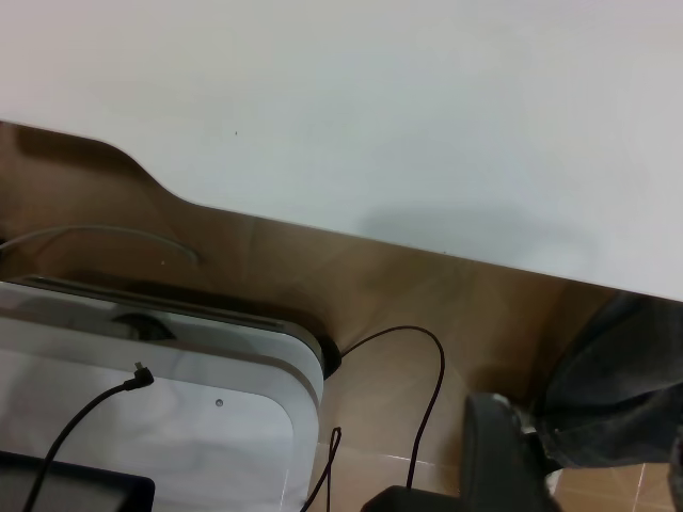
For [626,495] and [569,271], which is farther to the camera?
[626,495]

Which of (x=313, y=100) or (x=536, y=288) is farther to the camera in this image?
(x=536, y=288)

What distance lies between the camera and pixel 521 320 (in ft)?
4.058

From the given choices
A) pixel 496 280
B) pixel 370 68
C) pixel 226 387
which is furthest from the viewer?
pixel 496 280

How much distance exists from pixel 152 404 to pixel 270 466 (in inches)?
6.49

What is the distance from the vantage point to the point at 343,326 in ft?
4.076

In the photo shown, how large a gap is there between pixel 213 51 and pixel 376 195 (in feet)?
0.420

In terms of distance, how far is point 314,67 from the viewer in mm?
385

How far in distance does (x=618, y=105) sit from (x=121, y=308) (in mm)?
754

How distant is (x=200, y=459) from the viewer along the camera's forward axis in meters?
0.808

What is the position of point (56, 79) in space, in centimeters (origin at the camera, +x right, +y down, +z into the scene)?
(-16.5, -10.8, 38.7)

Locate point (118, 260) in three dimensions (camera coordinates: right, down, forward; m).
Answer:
(-0.413, -0.001, 1.244)

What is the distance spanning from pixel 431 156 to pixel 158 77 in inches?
6.65

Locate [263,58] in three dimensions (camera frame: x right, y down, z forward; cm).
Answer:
(-4.3, -12.0, 38.4)

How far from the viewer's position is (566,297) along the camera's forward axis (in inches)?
48.28

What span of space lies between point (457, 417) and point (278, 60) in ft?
3.335

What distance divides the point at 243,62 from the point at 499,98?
0.153 metres

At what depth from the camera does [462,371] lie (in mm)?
1252

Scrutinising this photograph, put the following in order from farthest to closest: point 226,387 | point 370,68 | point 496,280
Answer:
1. point 496,280
2. point 226,387
3. point 370,68

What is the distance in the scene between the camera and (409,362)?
4.099 feet

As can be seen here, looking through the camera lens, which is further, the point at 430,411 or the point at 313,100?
the point at 430,411

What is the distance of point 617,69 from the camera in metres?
0.384

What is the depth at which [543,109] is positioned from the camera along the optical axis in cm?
38.8
